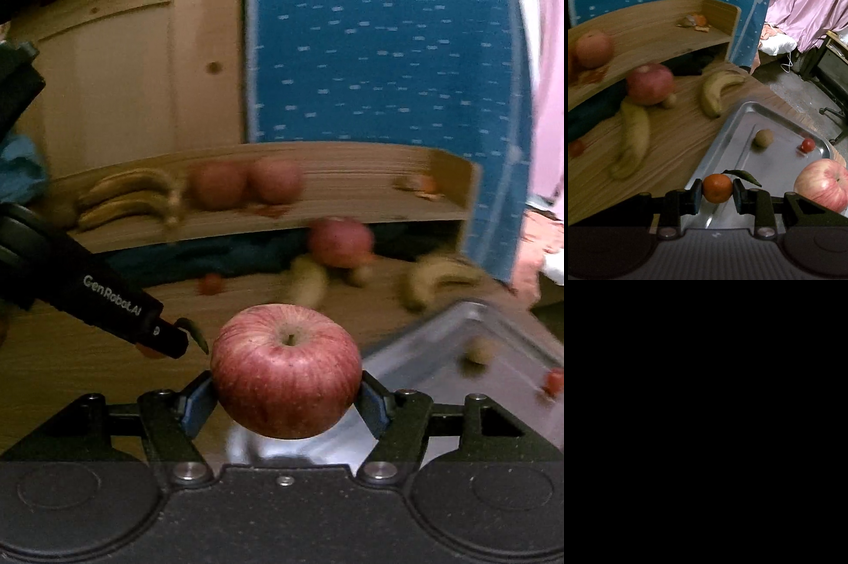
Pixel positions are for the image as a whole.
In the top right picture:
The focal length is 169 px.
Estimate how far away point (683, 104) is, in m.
0.271
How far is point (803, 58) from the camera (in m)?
1.646
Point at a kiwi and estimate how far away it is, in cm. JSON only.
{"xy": [764, 138], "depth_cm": 24.0}
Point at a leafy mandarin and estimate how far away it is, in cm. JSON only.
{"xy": [717, 188], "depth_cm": 13.9}
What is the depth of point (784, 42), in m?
1.377
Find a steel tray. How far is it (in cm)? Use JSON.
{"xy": [788, 123], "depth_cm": 28.4}
